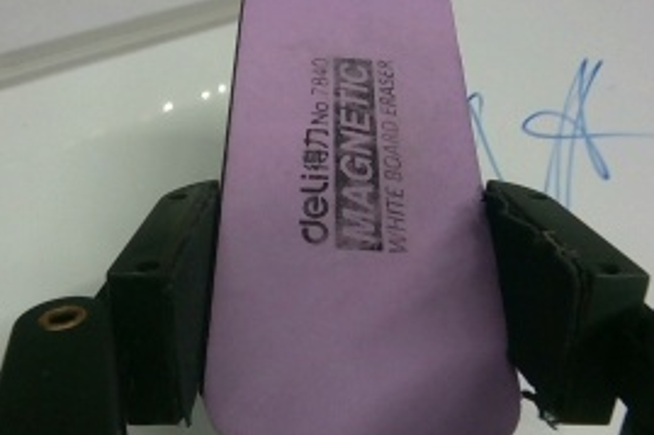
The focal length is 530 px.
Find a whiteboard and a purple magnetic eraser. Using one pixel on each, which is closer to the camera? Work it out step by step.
Whiteboard: at (643, 81), depth ≈ 24.7 cm
Purple magnetic eraser: at (361, 370), depth ≈ 8.2 cm
Comparison: 8.2 < 24.7
Closer to the camera: purple magnetic eraser
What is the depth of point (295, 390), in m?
0.08
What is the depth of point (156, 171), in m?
0.18
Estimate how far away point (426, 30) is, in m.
0.12
